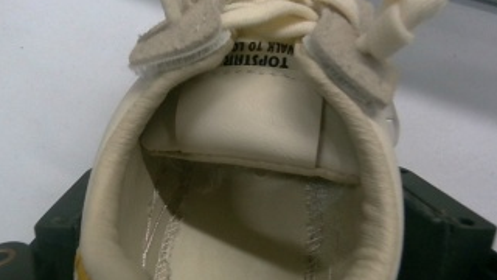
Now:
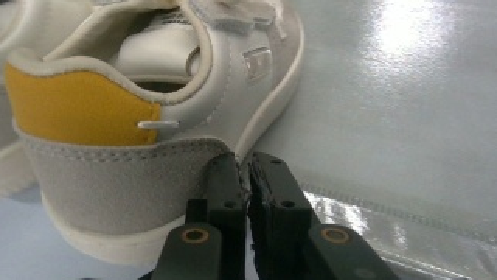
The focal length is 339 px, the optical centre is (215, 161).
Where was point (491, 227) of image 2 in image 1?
out of view
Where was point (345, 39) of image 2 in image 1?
out of view
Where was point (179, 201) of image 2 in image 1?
out of view
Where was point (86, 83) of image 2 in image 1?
moved
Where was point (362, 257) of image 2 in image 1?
on the gripper
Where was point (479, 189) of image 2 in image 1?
out of view
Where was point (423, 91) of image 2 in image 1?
out of view
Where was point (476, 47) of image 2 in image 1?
out of view
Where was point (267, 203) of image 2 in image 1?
on the gripper
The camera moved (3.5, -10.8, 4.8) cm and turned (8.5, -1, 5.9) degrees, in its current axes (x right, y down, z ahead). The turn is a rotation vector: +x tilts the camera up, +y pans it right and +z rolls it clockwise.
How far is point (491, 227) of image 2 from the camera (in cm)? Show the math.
In image 1: out of view, so can't triangulate
Depth by eye ≈ 12.7 cm
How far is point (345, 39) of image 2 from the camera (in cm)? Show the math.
In image 1: out of view, so can't triangulate
Depth by eye ≈ 19.3 cm
